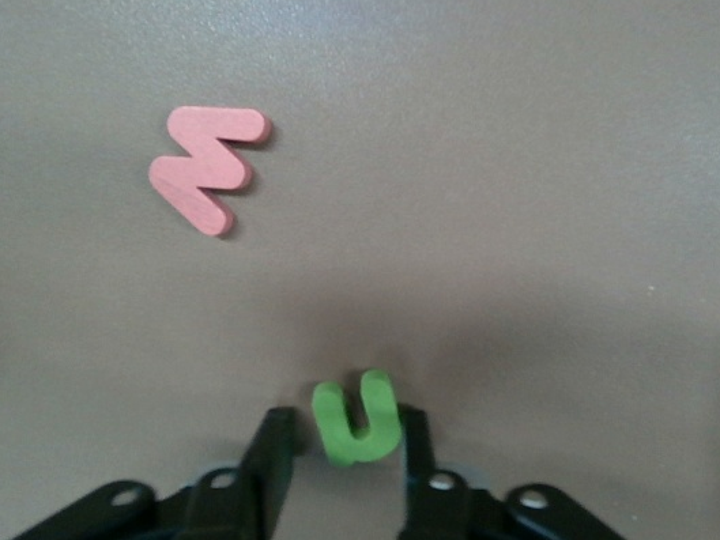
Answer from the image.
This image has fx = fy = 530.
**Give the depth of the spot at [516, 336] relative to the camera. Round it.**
15 centimetres from the camera.

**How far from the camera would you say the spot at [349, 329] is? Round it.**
The spot at [349, 329] sits about 16 centimetres away.

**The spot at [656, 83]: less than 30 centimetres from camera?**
yes

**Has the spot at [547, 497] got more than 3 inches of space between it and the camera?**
yes

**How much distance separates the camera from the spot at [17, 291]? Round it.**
Estimated at 16 centimetres.

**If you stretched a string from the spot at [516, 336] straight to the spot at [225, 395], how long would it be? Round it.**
Best guess: 9 centimetres.

